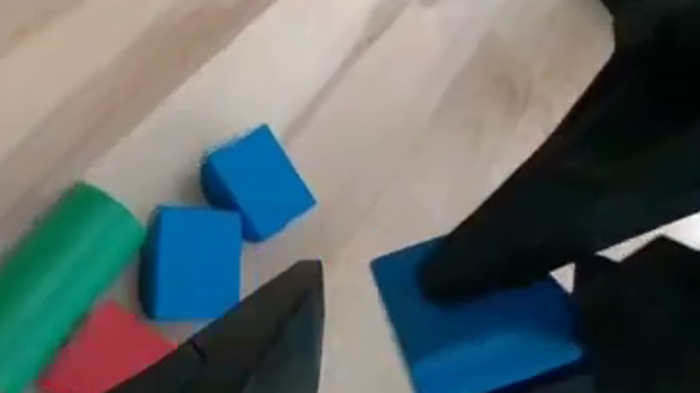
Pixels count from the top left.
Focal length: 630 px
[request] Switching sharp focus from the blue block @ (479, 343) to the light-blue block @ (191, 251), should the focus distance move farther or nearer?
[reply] farther
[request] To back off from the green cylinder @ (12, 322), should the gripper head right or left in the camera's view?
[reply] right
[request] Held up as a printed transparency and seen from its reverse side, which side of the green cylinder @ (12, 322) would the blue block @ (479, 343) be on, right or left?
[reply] left
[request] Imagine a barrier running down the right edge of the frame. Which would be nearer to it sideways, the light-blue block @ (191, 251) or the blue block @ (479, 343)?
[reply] the blue block
